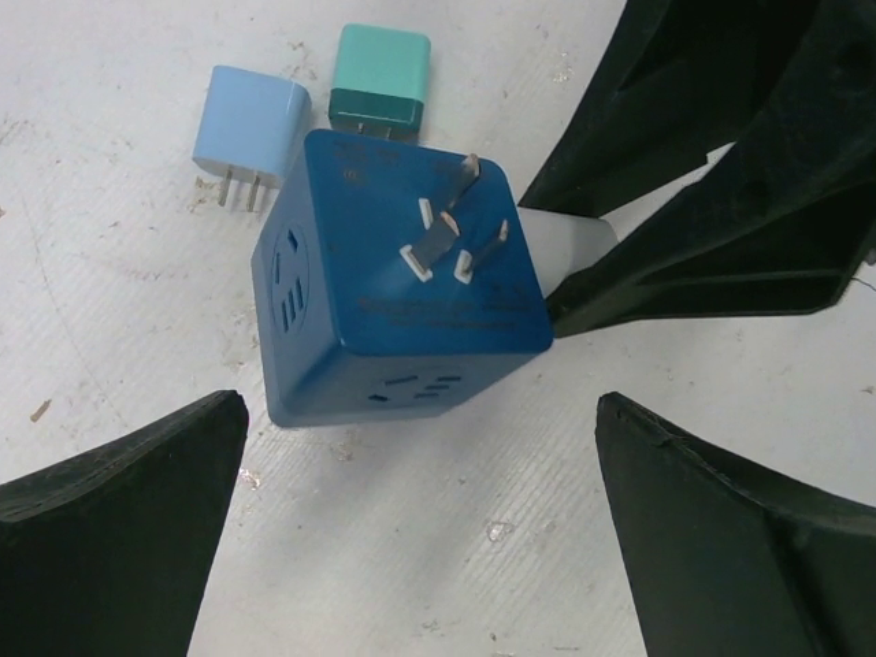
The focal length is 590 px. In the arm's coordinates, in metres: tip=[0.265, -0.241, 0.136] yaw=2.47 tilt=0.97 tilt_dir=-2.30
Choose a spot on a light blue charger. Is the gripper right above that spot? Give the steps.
Light blue charger: pixel (255, 119)
Where the gripper would land: (418, 402)
Gap right in the picture ≈ -0.067 m
Gap up in the picture ≈ 0.117 m
Picture right, in the arm's axes = (cos(yaw), sin(yaw)) = (cos(2.47), sin(2.47)) = (-0.783, 0.622)
Picture up, in the arm's axes = (-sin(yaw), cos(yaw)) = (-0.622, -0.783)
Move = gap right · picture right + gap up · picture up = -0.067 · (-0.783, 0.622) + 0.117 · (-0.622, -0.783) = (-0.020, -0.133) m
Goal = tip + move = (0.265, -0.241) + (-0.020, -0.133) = (0.245, -0.374) m
Length of the move = √((-0.020)² + (-0.133)²) = 0.134 m
Lined up (within 0.02 m)? 0.134 ≥ 0.02, so no
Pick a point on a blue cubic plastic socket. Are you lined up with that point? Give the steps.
Blue cubic plastic socket: pixel (388, 345)
Where the gripper would land: (418, 402)
Gap right in the picture ≈ -0.007 m
Gap up in the picture ≈ 0.012 m
Picture right, in the arm's axes = (cos(yaw), sin(yaw)) = (cos(2.47), sin(2.47)) = (-0.783, 0.622)
Picture up, in the arm's axes = (-sin(yaw), cos(yaw)) = (-0.622, -0.783)
Move = gap right · picture right + gap up · picture up = -0.007 · (-0.783, 0.622) + 0.012 · (-0.622, -0.783) = (-0.002, -0.014) m
Goal = tip + move = (0.265, -0.241) + (-0.002, -0.014) = (0.263, -0.255) m
Length of the move = √((-0.002)² + (-0.014)²) = 0.014 m
Lined up (within 0.02 m)? 0.014 < 0.02, so yes
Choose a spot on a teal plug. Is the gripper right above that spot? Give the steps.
Teal plug: pixel (383, 55)
Where the gripper would land: (418, 402)
Gap right in the picture ≈ -0.013 m
Gap up in the picture ≈ 0.147 m
Picture right, in the arm's axes = (cos(yaw), sin(yaw)) = (cos(2.47), sin(2.47)) = (-0.783, 0.622)
Picture up, in the arm's axes = (-sin(yaw), cos(yaw)) = (-0.622, -0.783)
Move = gap right · picture right + gap up · picture up = -0.013 · (-0.783, 0.622) + 0.147 · (-0.622, -0.783) = (-0.081, -0.123) m
Goal = tip + move = (0.265, -0.241) + (-0.081, -0.123) = (0.184, -0.364) m
Length of the move = √((-0.081)² + (-0.123)²) = 0.147 m
Lined up (within 0.02 m)? 0.147 ≥ 0.02, so no
